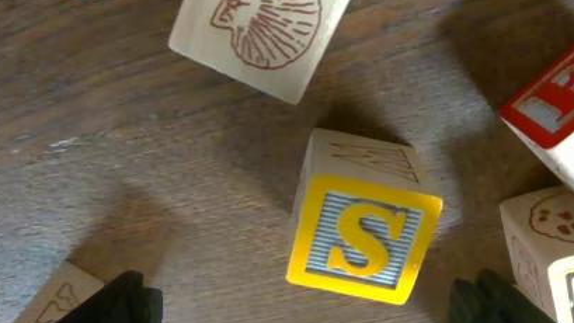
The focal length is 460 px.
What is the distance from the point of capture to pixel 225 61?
9.1cm

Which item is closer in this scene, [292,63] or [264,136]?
[292,63]

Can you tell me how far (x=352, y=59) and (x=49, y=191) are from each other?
0.333ft

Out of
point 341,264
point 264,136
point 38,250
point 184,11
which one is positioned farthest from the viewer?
point 38,250

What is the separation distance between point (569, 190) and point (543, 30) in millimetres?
45

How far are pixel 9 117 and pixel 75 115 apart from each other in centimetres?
2.1

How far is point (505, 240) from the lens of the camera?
139 millimetres

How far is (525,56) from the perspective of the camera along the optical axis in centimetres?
11.8

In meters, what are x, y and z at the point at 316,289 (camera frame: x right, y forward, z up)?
(0.009, 0.151, -0.041)

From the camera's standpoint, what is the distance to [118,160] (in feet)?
0.448

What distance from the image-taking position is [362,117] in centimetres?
12.7

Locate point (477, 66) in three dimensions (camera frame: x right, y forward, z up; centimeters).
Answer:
(5.0, 12.0, 2.5)

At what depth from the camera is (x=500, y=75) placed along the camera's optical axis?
0.394 feet

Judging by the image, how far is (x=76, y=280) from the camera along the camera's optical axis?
0.149 metres

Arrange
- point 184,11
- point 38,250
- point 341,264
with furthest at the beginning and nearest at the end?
point 38,250, point 341,264, point 184,11

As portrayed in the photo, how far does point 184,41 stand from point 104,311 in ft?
0.169

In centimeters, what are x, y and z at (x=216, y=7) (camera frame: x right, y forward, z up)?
(-1.4, 8.7, 3.0)

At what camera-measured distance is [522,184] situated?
0.433 feet

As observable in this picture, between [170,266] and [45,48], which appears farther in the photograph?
[170,266]

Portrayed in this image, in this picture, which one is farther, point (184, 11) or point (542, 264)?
point (542, 264)

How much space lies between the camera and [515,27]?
0.378 ft

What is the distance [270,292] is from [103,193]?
0.062 meters

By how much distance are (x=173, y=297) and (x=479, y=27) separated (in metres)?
0.125
